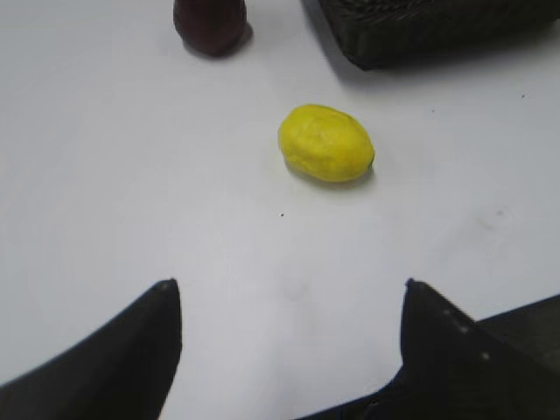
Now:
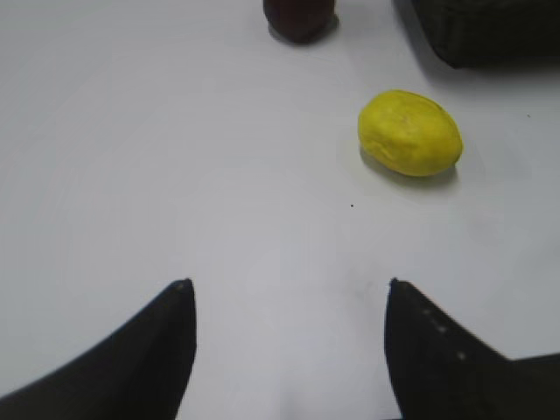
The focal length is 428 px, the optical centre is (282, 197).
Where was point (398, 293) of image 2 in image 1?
on the gripper
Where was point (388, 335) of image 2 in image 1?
on the gripper
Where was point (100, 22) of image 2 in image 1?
out of view
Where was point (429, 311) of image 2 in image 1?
on the gripper
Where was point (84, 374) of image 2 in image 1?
on the gripper
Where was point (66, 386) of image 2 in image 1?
on the gripper
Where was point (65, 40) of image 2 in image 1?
out of view
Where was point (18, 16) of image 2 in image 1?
out of view
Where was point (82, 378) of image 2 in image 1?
on the gripper
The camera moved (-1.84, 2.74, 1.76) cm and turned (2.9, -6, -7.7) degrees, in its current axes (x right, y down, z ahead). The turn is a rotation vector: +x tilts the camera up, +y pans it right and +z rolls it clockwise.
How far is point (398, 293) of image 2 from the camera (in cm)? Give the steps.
Match in image 1: it moves with the camera, so can't triangulate
Depth ≈ 10.8 cm
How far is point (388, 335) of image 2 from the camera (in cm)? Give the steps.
Match in image 1: it moves with the camera, so can't triangulate
Depth ≈ 11.6 cm
